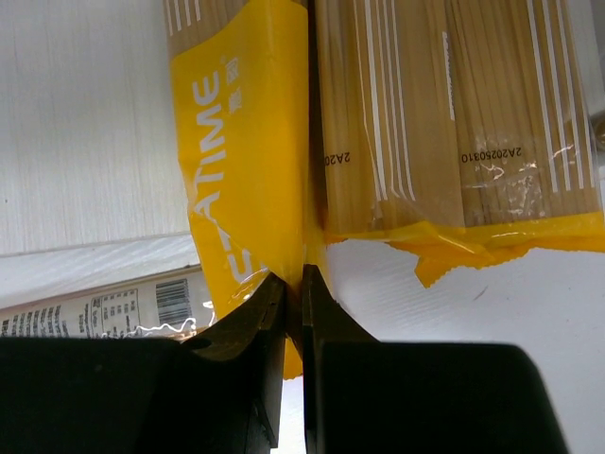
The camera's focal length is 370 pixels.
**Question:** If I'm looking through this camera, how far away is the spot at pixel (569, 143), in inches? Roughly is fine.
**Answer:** Looks like 6 in.

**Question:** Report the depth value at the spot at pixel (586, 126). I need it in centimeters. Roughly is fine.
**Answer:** Approximately 16 cm.

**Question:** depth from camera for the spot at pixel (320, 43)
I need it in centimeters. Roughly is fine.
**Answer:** The depth is 14 cm.

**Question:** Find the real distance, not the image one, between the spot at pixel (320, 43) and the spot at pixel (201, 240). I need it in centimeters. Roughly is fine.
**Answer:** Somewhere around 9 cm.

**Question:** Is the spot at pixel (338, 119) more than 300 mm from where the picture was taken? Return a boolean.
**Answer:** False

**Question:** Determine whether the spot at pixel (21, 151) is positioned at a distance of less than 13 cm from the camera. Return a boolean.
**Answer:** False

